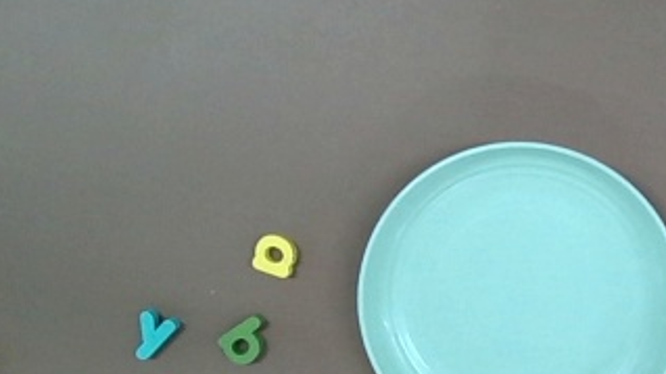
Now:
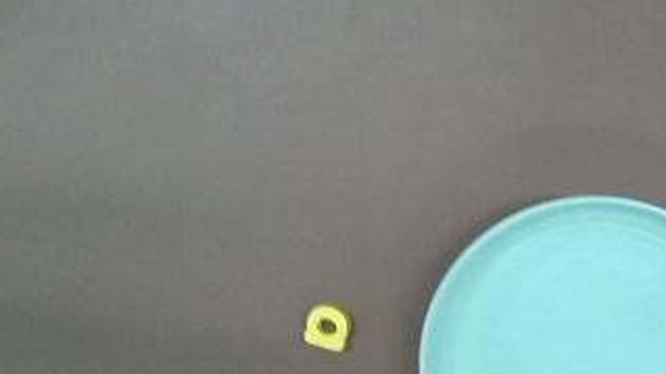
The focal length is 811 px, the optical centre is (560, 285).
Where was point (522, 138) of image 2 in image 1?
[466, 86]
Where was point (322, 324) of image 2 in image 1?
[270, 252]
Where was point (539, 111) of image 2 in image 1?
[482, 62]
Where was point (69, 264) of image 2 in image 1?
[32, 183]
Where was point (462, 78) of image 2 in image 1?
[412, 26]
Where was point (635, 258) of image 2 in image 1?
[565, 203]
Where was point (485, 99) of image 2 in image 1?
[432, 47]
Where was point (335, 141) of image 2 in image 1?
[290, 79]
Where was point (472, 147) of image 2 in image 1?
[419, 92]
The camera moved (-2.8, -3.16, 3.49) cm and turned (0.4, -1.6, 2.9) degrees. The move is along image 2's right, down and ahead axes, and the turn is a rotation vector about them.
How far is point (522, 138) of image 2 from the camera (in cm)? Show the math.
Same point in image 1: (466, 86)
Lens distortion: small
Corrected for the turn = (466, 86) rotated by (-0.4, 1.6, -2.9) degrees = (479, 97)
Disparity in x = 479 - 522 = -43 px
Pixels from centre = 479 - 560 = -81 px
Depth = (focal length * move right - pixels from centre * move ahead) / disparity = (811 * (-2.8) - (-81) * 3.49) / (-43) = (-2270.8 - (-282.69)) / (-43) = -1988.11 / (-43) = 46.2 cm
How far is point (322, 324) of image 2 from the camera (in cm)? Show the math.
Same point in image 1: (270, 252)
Lens distortion: small
Corrected for the turn = (270, 252) rotated by (-0.4, 1.6, -2.9) degrees = (294, 272)
Disparity in y = 272 - 324 = -52 px
Pixels from centre = 272 - 285 = -13 px
Depth = (focal length * move down - pixels from centre * move ahead) / disparity = (811 * (-3.16) - (-13) * 3.49) / (-52) = (-2562.76 - (-45.37)) / (-52) = -2517.39 / (-52) = 48.4 cm
